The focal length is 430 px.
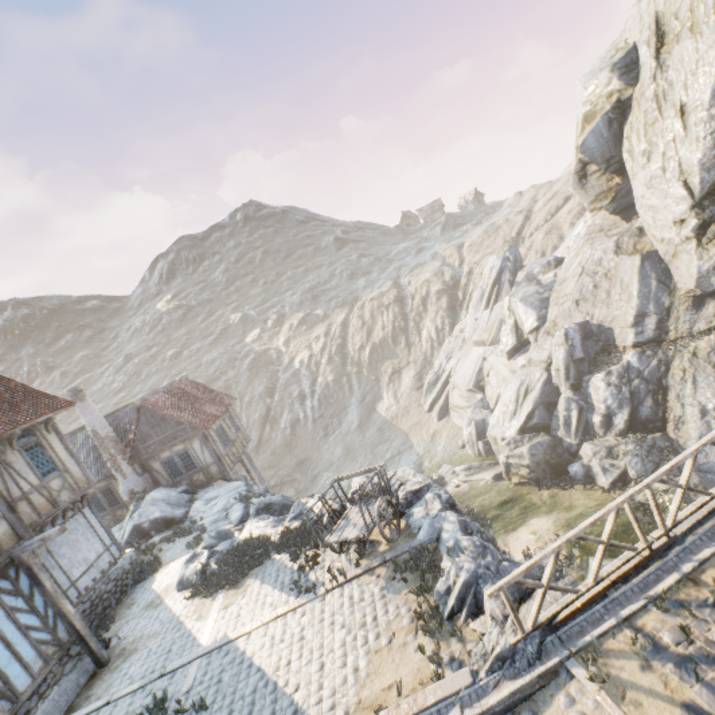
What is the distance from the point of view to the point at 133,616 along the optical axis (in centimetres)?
1404

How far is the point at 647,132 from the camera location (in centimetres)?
2084

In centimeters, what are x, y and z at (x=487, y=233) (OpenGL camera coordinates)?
(1946, 1832, -6384)

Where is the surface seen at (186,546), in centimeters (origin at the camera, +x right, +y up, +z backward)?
(-674, -753, -1713)

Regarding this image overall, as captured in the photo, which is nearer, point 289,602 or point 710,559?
point 710,559

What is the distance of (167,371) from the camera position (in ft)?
253

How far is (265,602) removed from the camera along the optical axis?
1116 centimetres

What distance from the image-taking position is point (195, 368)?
73.1 metres

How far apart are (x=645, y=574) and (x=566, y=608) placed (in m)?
1.39

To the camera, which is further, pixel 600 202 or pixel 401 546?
pixel 600 202

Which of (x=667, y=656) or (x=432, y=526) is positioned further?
(x=432, y=526)

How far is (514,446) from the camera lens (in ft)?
85.3

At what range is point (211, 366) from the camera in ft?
236

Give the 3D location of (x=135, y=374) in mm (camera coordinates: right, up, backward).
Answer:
(-39786, -3252, -80009)

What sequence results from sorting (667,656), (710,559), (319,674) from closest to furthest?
(667,656) < (710,559) < (319,674)

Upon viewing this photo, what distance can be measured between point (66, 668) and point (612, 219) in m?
34.4

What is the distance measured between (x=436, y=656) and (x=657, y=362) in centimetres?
2128

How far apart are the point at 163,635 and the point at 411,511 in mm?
7848

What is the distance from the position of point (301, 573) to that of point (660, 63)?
25.8 metres

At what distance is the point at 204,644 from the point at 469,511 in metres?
17.0

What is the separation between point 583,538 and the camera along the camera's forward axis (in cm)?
650

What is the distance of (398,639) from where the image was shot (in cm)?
790

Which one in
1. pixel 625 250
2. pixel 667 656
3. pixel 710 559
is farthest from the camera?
pixel 625 250
